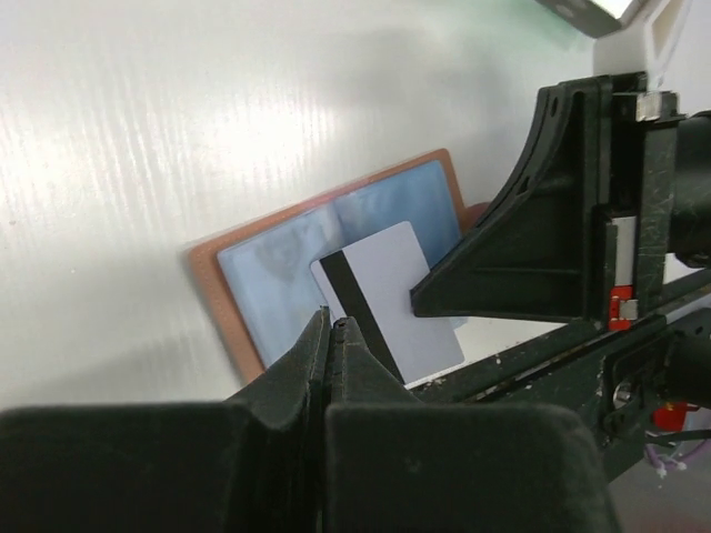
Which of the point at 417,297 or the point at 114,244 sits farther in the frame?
the point at 417,297

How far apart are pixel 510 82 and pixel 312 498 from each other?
29.0cm

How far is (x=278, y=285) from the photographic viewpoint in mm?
210

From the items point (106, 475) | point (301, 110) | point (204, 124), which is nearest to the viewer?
point (106, 475)

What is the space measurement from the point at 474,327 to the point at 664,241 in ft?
0.444

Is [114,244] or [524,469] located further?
[114,244]

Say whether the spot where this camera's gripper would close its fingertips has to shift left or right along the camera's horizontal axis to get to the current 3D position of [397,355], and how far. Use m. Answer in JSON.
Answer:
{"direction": "right", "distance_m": 0.027}

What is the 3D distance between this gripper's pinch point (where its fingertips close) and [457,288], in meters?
0.083

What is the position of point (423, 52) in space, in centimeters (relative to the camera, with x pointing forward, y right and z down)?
(24.6, 3.7, -12.5)

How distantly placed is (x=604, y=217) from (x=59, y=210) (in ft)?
0.691

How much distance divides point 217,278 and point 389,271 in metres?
0.085

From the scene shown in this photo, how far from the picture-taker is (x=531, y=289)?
20.2 centimetres

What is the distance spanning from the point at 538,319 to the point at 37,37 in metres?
0.232

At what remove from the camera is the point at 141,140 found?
176 mm

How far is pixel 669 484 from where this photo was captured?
0.442 meters

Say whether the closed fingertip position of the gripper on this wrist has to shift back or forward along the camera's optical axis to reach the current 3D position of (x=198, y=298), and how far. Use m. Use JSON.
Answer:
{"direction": "forward", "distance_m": 0.043}

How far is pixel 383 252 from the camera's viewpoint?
0.224 m

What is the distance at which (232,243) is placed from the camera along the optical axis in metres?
0.197

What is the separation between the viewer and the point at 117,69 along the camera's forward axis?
171 mm

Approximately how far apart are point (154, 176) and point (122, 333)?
0.219 ft

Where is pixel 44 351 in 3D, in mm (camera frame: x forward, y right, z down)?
(165, -120, 31)

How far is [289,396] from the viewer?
3.12 inches

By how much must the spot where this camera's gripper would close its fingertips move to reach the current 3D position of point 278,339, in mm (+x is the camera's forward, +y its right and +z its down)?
(63, -33, 14)

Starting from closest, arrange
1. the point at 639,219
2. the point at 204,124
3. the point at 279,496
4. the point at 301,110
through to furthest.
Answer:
the point at 279,496 < the point at 639,219 < the point at 204,124 < the point at 301,110

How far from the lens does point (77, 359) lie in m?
0.170

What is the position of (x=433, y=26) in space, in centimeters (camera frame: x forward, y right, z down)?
(24.8, 4.3, -14.1)

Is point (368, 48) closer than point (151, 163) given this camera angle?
No
